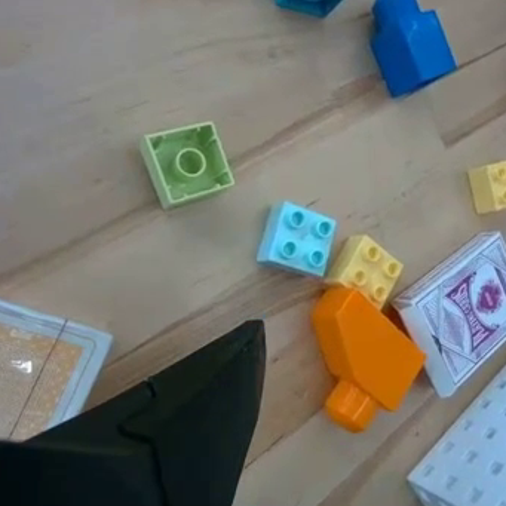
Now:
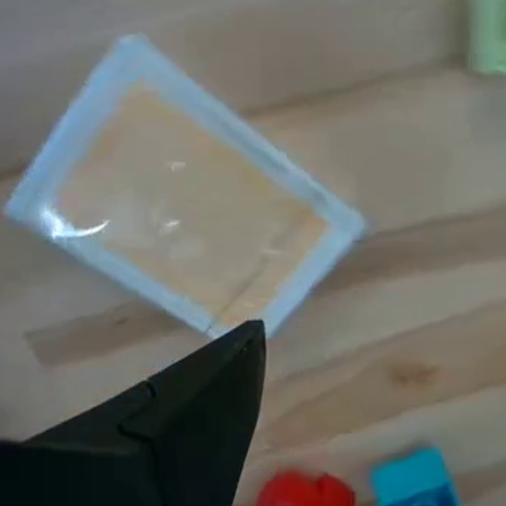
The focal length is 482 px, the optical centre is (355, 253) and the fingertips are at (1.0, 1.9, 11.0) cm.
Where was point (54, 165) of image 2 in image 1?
out of view
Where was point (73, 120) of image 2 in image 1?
out of view
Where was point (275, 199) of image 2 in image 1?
[19, 343]
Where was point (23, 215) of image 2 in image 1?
out of view
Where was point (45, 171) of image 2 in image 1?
out of view
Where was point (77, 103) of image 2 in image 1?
out of view
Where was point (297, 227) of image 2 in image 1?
[51, 359]
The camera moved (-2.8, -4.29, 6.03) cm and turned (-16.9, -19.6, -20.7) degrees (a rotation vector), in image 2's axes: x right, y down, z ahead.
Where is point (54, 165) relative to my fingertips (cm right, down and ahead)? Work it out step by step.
Match in image 1: out of view, so can't triangulate
Depth by eye ≈ 14.4 cm
Right of the camera = (x - centre x) * depth / focal length = (54 - 355) * 14.4 / 482 = -9.0 cm
Down from the camera = (y - centre y) * depth / focal length = (165 - 253) * 14.4 / 482 = -2.6 cm
Offset = (right, down, depth) - fingertips = (-9.0, -2.6, 14.4) - (1.0, 1.9, 11.0) = (-10.0, -4.5, 3.4) cm
Between the fingers? no
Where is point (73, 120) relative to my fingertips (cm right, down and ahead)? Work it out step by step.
Match in image 1: out of view, so can't triangulate
Depth by eye ≈ 14.0 cm
Right of the camera = (x - centre x) * depth / focal length = (73 - 355) * 14.0 / 482 = -8.2 cm
Down from the camera = (y - centre y) * depth / focal length = (120 - 253) * 14.0 / 482 = -3.9 cm
Offset = (right, down, depth) - fingertips = (-8.2, -3.9, 14.0) - (1.0, 1.9, 11.0) = (-9.2, -5.8, 3.0) cm
Between the fingers? no
